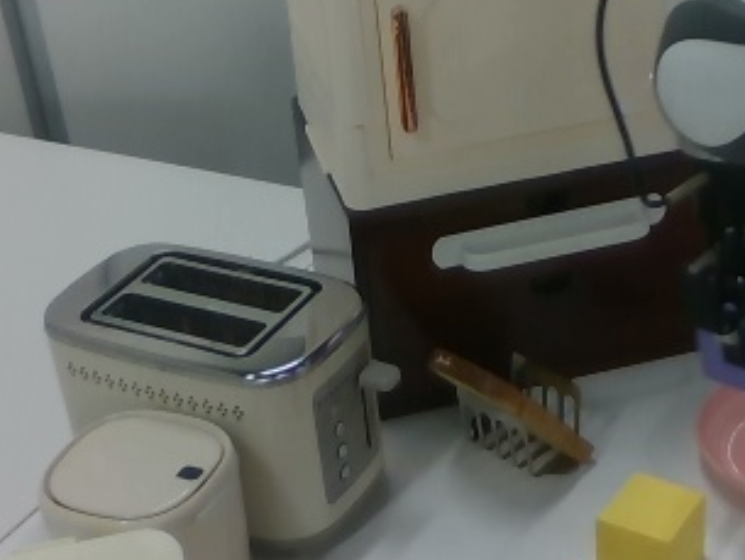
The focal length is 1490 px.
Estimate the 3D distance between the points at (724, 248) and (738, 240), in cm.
1.2
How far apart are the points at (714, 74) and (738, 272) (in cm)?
25.6
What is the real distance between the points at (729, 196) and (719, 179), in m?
0.01
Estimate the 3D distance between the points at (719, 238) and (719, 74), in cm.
23.0
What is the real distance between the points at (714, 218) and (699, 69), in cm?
21.5
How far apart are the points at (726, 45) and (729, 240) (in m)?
0.24
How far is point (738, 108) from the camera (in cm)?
84.5
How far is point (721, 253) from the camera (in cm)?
105.1
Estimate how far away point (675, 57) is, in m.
0.86
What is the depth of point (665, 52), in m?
0.87
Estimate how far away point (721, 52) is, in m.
0.84
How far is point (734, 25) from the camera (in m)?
0.83
